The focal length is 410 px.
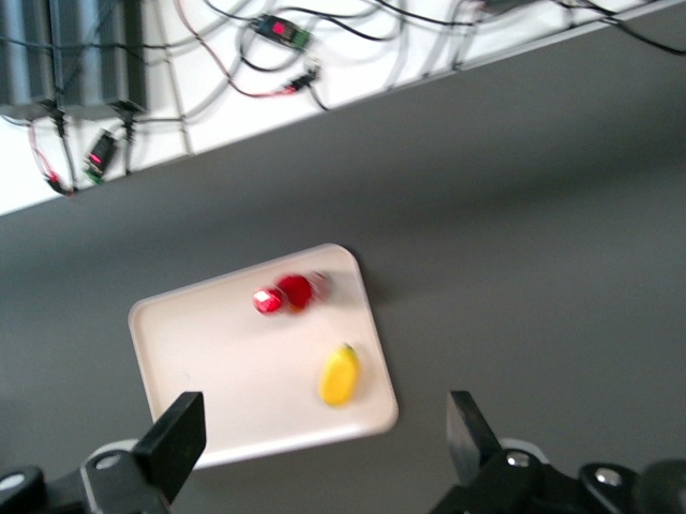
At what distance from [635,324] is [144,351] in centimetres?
69.2

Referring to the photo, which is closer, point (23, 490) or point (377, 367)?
point (23, 490)

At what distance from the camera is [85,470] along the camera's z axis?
94 mm

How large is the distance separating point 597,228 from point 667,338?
16.1cm

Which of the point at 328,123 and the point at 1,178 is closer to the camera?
the point at 328,123

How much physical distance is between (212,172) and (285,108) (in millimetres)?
145

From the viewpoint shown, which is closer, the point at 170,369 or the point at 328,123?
the point at 328,123

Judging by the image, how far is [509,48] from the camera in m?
0.547

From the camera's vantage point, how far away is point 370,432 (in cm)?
57.5

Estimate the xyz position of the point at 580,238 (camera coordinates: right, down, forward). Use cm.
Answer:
(30.0, -2.5, 53.0)

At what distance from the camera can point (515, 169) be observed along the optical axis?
0.544 meters

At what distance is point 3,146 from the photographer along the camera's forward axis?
68.3 centimetres

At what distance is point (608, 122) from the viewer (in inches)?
20.65

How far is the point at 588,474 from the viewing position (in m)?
0.090

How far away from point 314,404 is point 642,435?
42.6cm

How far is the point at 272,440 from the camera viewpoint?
0.599 metres

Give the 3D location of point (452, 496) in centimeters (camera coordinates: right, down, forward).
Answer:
(2.0, 4.4, 7.6)

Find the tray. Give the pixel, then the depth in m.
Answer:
(213, 364), 0.616 m
